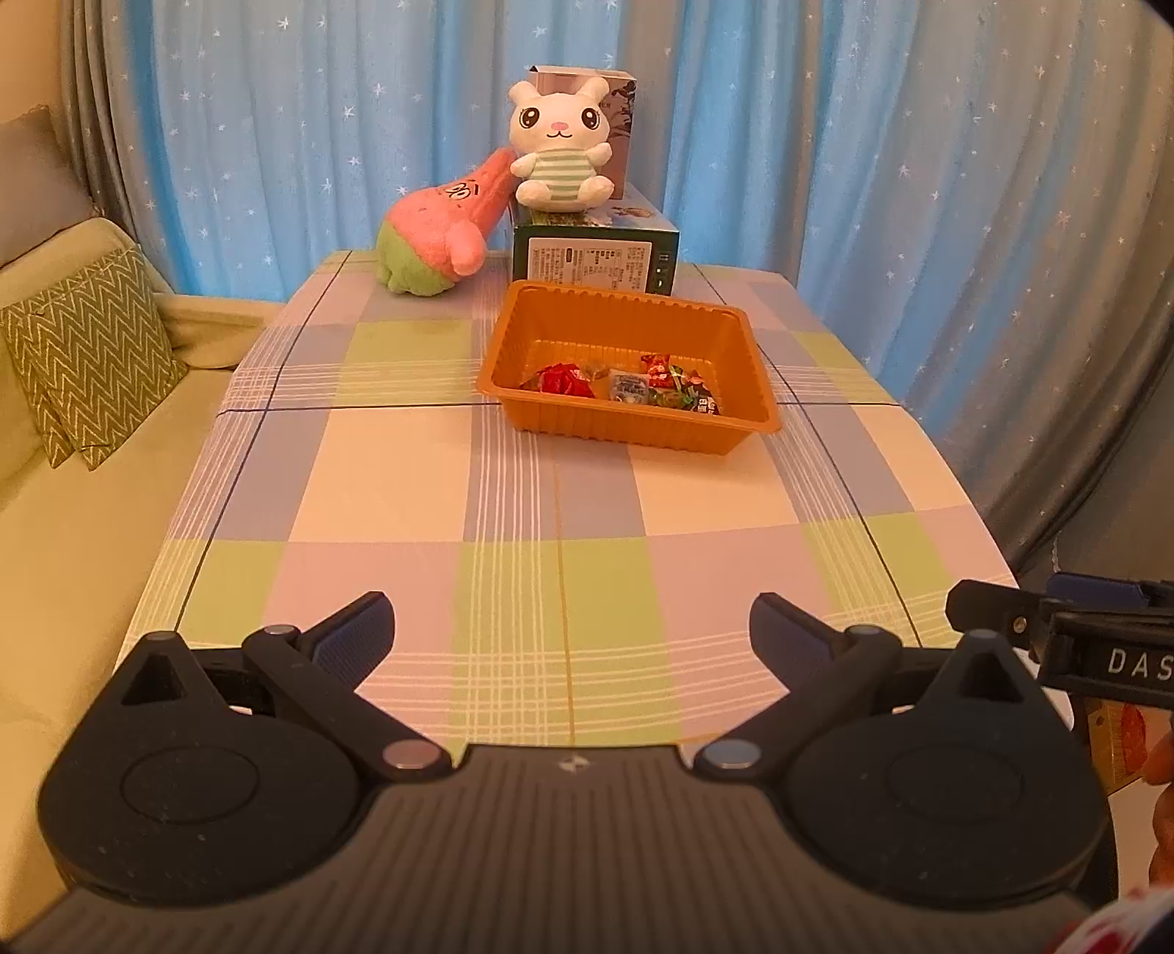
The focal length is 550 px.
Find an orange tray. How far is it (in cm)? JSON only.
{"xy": [544, 323], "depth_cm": 61.9}
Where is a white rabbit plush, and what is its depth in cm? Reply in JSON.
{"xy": [560, 133], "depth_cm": 56.7}
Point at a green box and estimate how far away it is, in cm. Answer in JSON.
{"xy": [621, 246], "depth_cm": 63.0}
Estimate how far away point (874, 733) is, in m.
0.058
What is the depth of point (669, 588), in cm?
40.6
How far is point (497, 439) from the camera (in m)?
0.512
